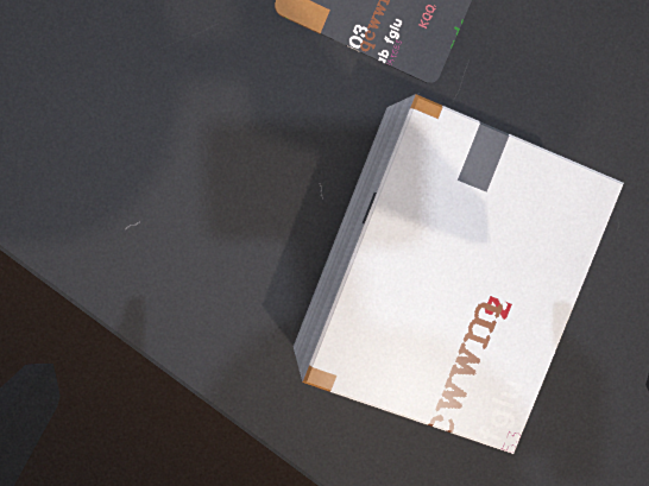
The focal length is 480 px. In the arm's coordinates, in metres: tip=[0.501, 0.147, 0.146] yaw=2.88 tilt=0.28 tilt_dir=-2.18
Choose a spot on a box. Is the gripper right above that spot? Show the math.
Box: pixel (453, 273)
Spot straight below the gripper: (309, 290)
Error right in the picture ≈ 0.034 m
Error up in the picture ≈ 0.009 m
Picture right, in the arm's axes = (cos(yaw), sin(yaw)) = (cos(2.88), sin(2.88)) = (-0.966, 0.259)
Picture up, in the arm's axes = (-sin(yaw), cos(yaw)) = (-0.259, -0.966)
Move = error right × picture right + error up × picture up = 0.034 × (-0.966, 0.259) + 0.009 × (-0.259, -0.966) = (-0.035, 0.000) m
Target = tip + move = (0.501, 0.147) + (-0.035, 0.000) = (0.466, 0.147) m
Distance to move = √((-0.035)² + 0.000²) = 0.035 m
Lined up (within 0.02 m)? 0.035 ≥ 0.02, so no
